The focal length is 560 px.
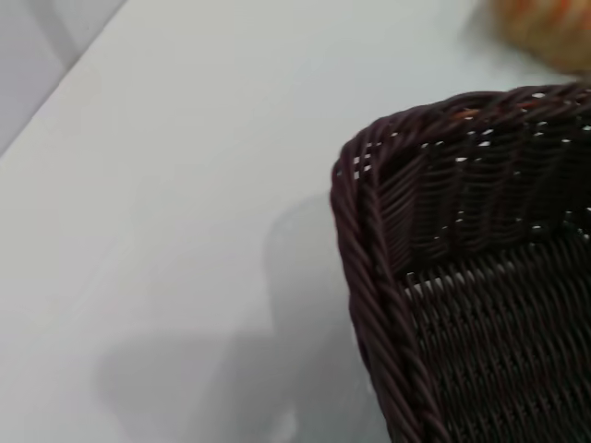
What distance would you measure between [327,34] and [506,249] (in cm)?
19.7

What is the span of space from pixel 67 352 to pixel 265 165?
0.535 ft

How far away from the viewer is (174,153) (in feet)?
1.231

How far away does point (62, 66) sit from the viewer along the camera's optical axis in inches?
15.87

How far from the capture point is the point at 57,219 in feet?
1.187

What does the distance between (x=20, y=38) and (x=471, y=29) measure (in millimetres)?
299

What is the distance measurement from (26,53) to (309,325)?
25.4 cm

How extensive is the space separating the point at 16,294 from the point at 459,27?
0.341 meters

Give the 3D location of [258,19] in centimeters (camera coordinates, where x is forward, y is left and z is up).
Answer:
(41.9, 2.3, 15.2)

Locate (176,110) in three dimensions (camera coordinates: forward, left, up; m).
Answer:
(0.390, 0.078, 0.079)

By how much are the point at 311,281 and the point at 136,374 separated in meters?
0.112

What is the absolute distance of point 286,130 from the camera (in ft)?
1.235

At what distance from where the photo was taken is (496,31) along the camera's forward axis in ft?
1.282

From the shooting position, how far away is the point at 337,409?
0.983 ft

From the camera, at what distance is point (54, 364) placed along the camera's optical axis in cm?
32.3

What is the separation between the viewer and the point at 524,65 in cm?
38.1

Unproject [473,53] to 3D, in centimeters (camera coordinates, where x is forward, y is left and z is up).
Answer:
(38.8, -12.6, 11.6)

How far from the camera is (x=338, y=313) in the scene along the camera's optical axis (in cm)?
32.3
